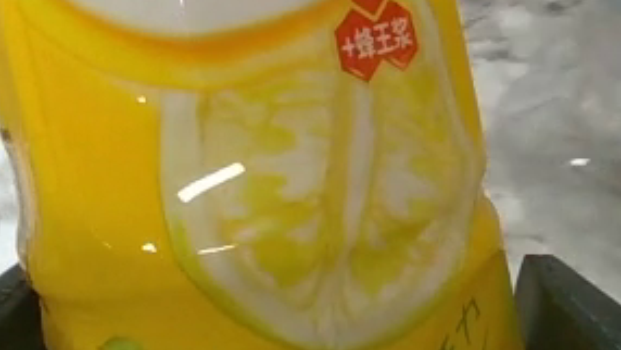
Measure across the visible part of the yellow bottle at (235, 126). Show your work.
Real size ≈ 5.2 cm
Opposite edges: (20, 175), (467, 75)
Size in pixels = sqrt((467 - 20)^2 + (175 - 75)^2) = 458 px
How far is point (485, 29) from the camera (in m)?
0.270
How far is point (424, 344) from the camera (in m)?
0.106
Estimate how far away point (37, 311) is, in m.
0.122
